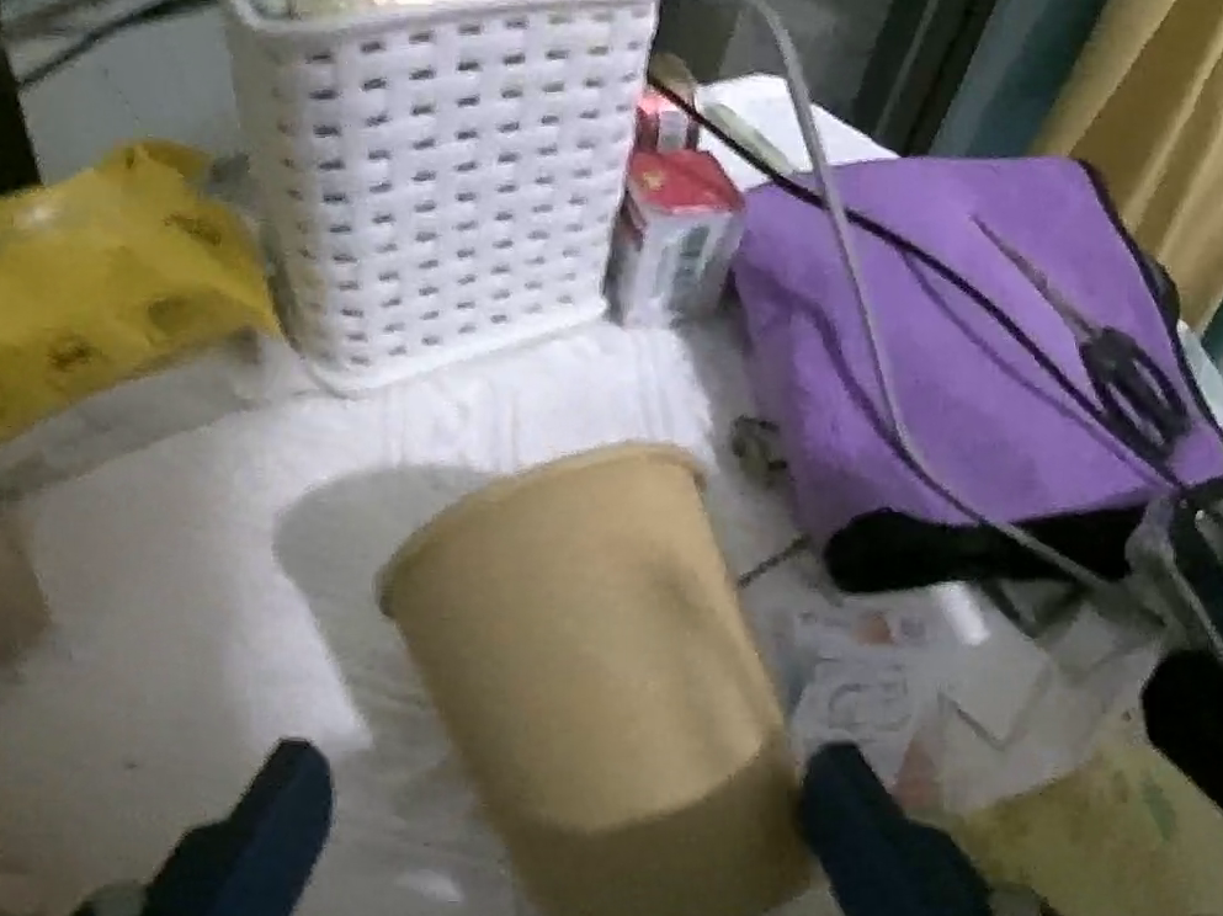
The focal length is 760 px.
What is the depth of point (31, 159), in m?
0.202
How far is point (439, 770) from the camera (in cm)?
16.5
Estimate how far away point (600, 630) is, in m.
0.117
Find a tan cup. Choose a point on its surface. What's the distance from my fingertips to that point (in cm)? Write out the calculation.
Where the fingertips would meet: at (563, 760), depth ≈ 13.1 cm
Tan cup: at (569, 616), depth ≈ 11.8 cm
Ahead = object depth − fingertip depth = 11.8 − 13.1 = -1.3 cm
Right of the fingertips ≈ 0.1 cm
Down from the fingertips ≈ -2.7 cm
Distance = √(ahead² + right² + down²) = √((-1.3)² + 0.1² + (-2.7)²) = 3.0 cm
